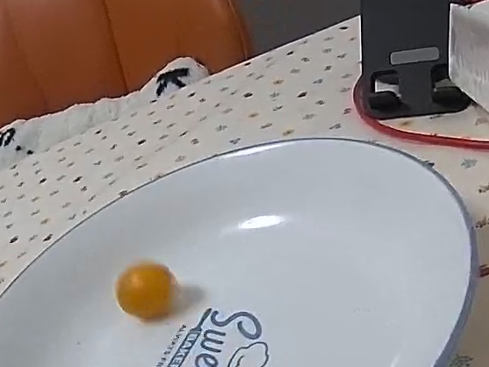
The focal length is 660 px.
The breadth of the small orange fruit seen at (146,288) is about 1 inch.
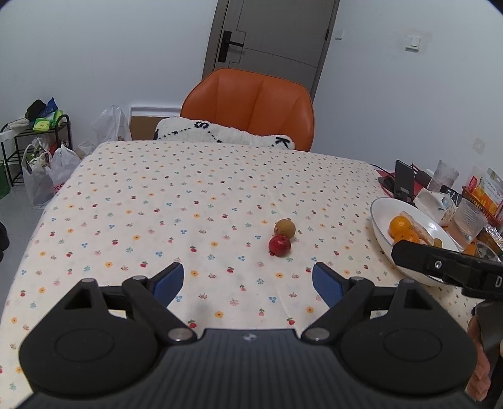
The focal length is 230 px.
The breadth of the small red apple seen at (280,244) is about 1 inch.
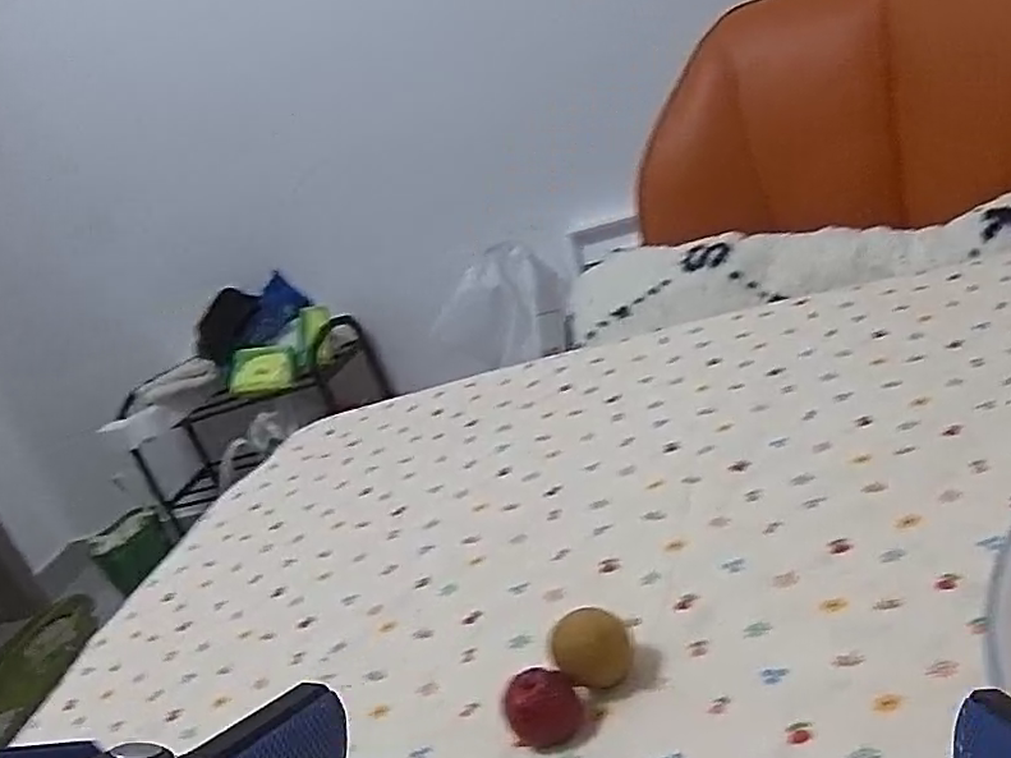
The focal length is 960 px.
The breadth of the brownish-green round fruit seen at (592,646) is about 1 inch.
